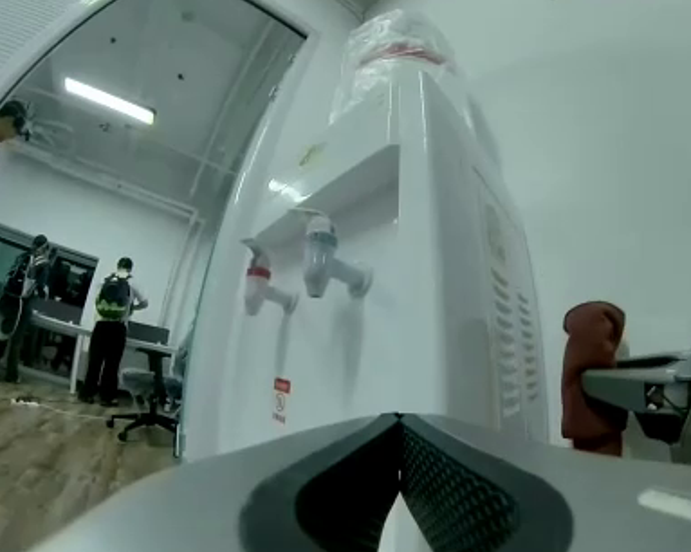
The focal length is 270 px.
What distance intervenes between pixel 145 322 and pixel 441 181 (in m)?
4.283

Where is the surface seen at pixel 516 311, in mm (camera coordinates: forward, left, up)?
(231, -166, -34)

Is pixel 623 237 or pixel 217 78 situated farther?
pixel 217 78

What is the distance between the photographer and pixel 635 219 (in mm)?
228

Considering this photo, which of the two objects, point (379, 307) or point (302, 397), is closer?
point (379, 307)

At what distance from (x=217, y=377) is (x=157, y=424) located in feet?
5.740

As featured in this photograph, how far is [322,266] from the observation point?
0.194 meters

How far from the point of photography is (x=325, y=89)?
1.140 metres

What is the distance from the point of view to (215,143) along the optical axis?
322.3cm

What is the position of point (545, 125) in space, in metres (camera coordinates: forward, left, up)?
(0.365, -0.341, 0.275)

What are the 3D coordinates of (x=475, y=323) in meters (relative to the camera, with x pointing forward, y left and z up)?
(0.155, -0.081, -0.030)

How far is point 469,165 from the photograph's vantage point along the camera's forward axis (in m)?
0.224

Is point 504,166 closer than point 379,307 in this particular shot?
No

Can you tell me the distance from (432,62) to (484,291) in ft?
1.348

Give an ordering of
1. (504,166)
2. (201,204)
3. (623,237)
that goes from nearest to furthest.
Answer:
(623,237) → (504,166) → (201,204)

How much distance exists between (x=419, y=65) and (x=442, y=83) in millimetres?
48

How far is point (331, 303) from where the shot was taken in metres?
0.249

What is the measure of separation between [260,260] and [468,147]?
0.238 metres

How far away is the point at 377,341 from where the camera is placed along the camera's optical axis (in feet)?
0.637

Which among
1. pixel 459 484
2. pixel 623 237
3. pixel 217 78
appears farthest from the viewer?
pixel 217 78

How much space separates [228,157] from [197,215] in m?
1.184

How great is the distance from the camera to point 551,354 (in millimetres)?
284

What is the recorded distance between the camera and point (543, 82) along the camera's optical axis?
381 millimetres
